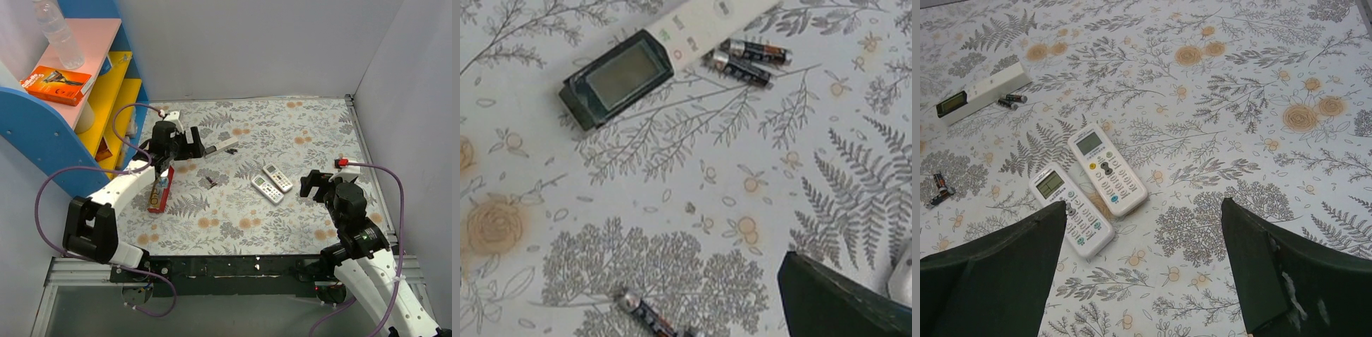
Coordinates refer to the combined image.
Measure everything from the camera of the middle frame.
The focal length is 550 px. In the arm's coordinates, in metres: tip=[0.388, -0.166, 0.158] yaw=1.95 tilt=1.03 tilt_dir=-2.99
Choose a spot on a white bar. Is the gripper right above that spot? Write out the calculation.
White bar: at (678, 33)
Where the gripper would land: (527, 263)
Error right in the picture ≈ 0.069 m
Error up in the picture ≈ 0.118 m
Picture right, in the arm's axes = (cos(yaw), sin(yaw)) = (cos(1.95), sin(1.95)) = (-0.370, 0.929)
Picture up, in the arm's axes = (-sin(yaw), cos(yaw)) = (-0.929, -0.370)
Move = error right × picture right + error up × picture up = 0.069 × (-0.370, 0.929) + 0.118 × (-0.929, -0.370) = (-0.135, 0.020) m
Target = tip + move = (0.388, -0.166) + (-0.135, 0.020) = (0.253, -0.146) m
Length of the move = √((-0.135)² + 0.020²) = 0.136 m
Lined up (within 0.02 m)? 0.136 ≥ 0.02, so no
